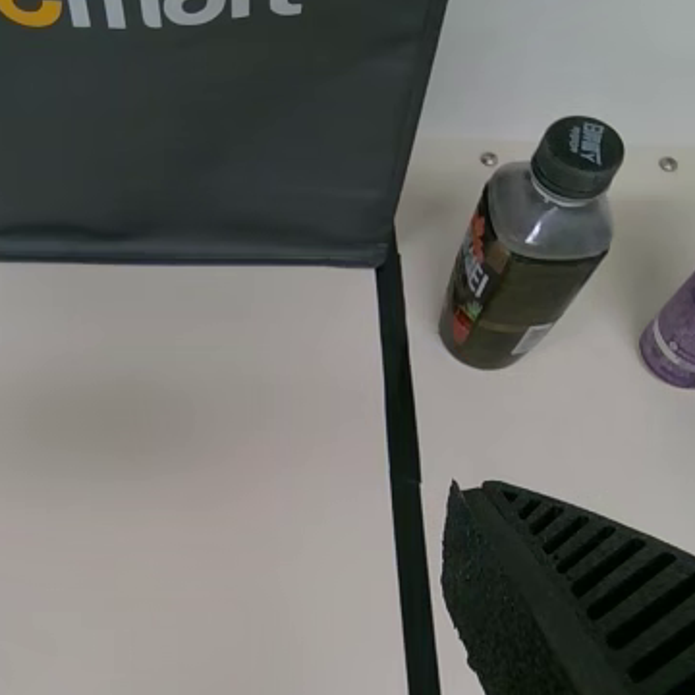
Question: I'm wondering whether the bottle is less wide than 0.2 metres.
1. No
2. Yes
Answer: 2.

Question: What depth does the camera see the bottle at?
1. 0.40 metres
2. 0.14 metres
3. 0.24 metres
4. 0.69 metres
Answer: 1.

